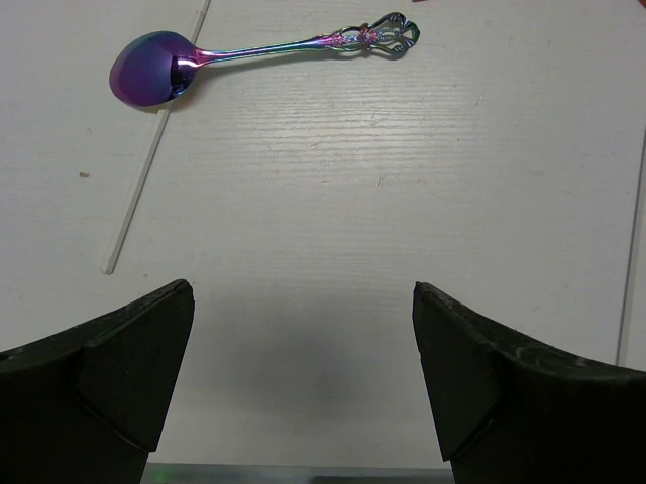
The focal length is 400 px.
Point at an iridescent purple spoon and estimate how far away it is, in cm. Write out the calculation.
Position in the image: (162, 70)
Edge pixels: (109, 78), (406, 18)
Size in pixels = sqrt((406 - 109)^2 + (78 - 18)^2) = 303 px
True size ≈ 19.6 cm
Depth = focal length * true size / size in pixels = 400 * 19.6 / 303 = 25.9 cm
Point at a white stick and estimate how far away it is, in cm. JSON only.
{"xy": [151, 150], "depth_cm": 26.2}
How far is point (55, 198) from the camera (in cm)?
26.8
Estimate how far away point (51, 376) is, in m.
0.071
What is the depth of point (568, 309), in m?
0.267
